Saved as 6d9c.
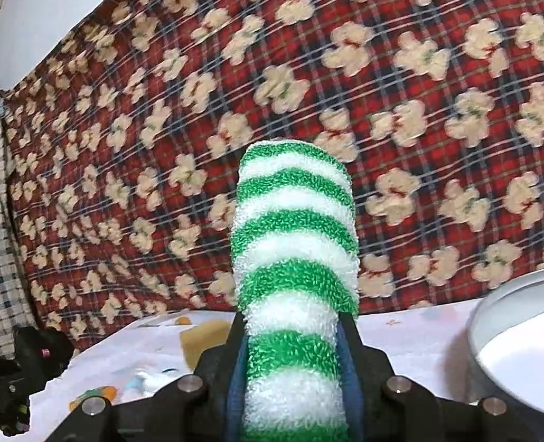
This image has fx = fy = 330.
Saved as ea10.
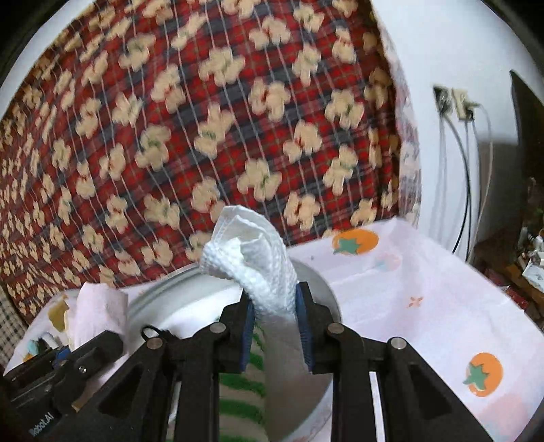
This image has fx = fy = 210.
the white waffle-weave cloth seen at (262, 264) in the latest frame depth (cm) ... 11
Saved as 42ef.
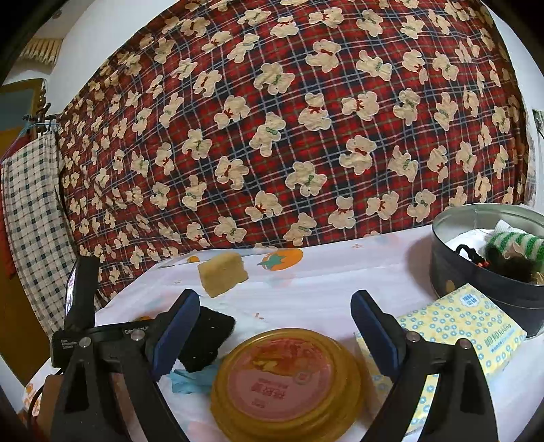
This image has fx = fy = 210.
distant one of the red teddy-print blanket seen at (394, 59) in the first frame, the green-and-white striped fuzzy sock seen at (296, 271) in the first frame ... red teddy-print blanket
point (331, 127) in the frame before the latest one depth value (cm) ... 33
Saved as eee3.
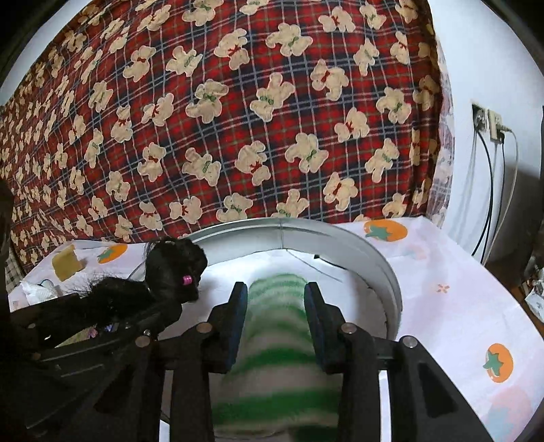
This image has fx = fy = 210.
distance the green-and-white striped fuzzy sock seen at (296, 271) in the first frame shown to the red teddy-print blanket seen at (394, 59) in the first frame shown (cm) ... 38
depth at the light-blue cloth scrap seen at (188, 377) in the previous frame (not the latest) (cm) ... 17
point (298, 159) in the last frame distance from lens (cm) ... 35
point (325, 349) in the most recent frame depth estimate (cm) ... 7
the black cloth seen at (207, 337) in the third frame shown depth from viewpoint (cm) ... 21
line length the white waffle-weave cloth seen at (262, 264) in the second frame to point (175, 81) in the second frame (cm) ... 33
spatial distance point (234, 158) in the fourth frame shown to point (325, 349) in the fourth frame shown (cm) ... 33
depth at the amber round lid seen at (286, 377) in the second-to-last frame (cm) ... 12
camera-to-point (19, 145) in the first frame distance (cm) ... 80
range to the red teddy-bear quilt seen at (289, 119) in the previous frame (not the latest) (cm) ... 34
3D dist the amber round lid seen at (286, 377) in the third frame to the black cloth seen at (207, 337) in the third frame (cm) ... 12
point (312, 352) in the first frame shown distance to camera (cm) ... 9
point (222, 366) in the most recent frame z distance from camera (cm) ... 6
